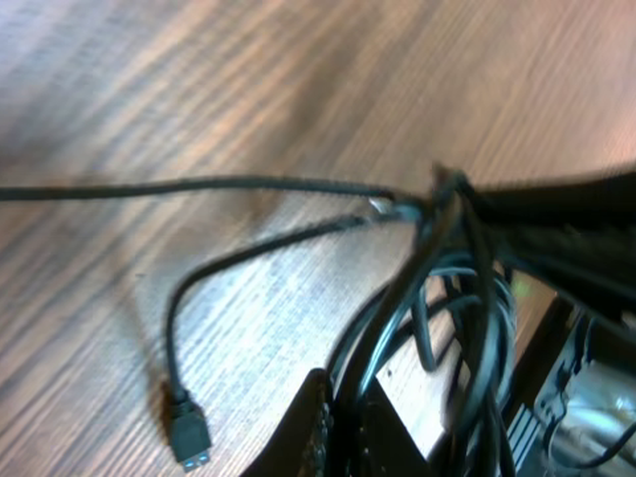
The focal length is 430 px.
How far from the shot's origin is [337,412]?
0.078 m

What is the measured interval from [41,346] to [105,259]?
0.036 meters

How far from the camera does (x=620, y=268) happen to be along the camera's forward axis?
0.107 meters

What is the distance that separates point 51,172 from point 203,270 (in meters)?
0.065

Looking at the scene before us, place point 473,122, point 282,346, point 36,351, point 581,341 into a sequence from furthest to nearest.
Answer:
point 581,341 → point 473,122 → point 282,346 → point 36,351

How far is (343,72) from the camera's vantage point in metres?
0.201

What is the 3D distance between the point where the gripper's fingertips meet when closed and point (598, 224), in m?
0.082

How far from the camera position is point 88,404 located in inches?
6.68

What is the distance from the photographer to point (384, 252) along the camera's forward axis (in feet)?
0.796

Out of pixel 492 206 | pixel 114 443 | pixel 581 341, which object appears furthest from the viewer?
pixel 581 341

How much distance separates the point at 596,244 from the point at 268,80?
13.7 cm

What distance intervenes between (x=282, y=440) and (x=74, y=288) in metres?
0.125

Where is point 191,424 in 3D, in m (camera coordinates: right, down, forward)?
(-0.055, 0.081, 0.191)

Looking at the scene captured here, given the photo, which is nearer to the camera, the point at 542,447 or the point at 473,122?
the point at 473,122

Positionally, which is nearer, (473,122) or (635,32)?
(473,122)

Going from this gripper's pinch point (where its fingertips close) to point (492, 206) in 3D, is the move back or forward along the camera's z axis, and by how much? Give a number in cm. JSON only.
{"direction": "forward", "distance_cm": 3.5}

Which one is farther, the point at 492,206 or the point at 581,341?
the point at 581,341

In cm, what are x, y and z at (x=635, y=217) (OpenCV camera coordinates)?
(8.4, -0.6, 10.8)

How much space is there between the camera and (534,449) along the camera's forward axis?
0.364 m

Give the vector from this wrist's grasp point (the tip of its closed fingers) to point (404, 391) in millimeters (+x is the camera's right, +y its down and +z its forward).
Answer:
(52, 68, 187)

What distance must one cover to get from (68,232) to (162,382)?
7.3cm

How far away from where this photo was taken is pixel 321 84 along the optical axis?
0.196 metres

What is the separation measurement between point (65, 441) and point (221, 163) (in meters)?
0.121

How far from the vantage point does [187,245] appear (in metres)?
0.178

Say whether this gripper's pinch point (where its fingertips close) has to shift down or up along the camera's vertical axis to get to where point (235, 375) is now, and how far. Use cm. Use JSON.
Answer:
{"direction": "down", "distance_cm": 3.0}

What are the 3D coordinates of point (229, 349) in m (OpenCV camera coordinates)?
(-0.040, 0.050, 0.200)

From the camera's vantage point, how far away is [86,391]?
16.8cm
